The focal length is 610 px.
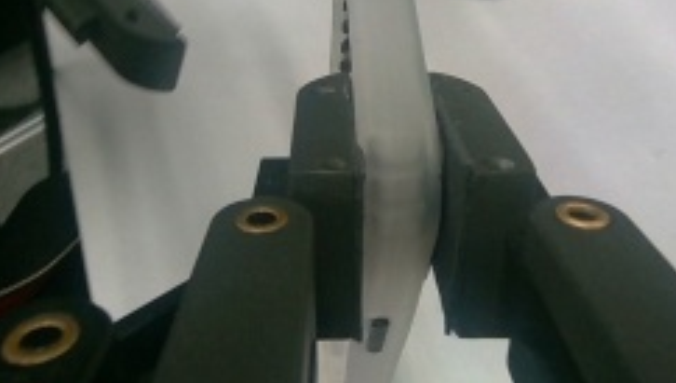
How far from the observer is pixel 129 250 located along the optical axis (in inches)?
11.74

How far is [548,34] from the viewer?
278 mm

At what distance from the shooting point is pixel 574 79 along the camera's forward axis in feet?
0.866

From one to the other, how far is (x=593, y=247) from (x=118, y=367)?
0.054 m

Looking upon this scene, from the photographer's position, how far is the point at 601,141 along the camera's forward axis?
0.248m

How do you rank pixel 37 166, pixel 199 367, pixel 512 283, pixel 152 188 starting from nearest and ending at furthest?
pixel 199 367, pixel 512 283, pixel 152 188, pixel 37 166

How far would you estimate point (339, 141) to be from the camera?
8.9 centimetres

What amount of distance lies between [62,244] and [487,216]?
1.026 ft

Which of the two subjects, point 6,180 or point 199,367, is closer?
point 199,367

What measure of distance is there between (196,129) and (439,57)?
13.1 cm

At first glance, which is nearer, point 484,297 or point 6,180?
point 484,297

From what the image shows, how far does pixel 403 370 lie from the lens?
234mm

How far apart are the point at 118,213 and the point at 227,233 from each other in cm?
25.6

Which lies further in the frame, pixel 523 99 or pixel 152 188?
pixel 152 188

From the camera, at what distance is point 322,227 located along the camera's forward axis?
0.082 m

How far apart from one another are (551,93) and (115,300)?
0.219 meters

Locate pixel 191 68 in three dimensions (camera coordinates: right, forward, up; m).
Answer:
(-0.083, 0.342, 0.070)

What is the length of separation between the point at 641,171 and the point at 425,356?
11.1cm

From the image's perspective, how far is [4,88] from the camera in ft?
4.357

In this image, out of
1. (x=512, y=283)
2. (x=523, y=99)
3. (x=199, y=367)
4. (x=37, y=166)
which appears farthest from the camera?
(x=37, y=166)

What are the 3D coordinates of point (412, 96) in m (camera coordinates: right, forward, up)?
(0.012, 0.097, 0.015)

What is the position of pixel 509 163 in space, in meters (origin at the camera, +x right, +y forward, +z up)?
(0.023, 0.082, 0.004)

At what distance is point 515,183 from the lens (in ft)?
0.263
